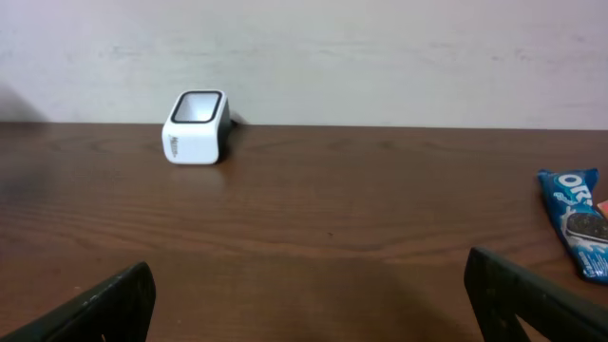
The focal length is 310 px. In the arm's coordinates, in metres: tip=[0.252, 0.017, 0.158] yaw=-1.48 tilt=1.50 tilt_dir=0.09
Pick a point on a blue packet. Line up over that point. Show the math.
Blue packet: at (579, 223)
Where the gripper would land: below the image
Gap right in the image ≈ 0.284 m
Gap up in the image ≈ 0.185 m
Image right, in the arm's axes = (cos(yaw), sin(yaw)) = (cos(-1.48), sin(-1.48)) = (0.091, -0.996)
Image up, in the arm's axes = (-sin(yaw), cos(yaw)) = (0.996, 0.091)
Move = gap right · image right + gap up · image up = 0.284 · (0.091, -0.996) + 0.185 · (0.996, 0.091) = (0.210, -0.266) m
Goal = tip + move = (0.252, 0.017) + (0.210, -0.266) = (0.462, -0.249) m
Distance to move = √(0.210² + (-0.266)²) = 0.339 m
Already lined up (within 0.02 m)? 0.339 ≥ 0.02, so no
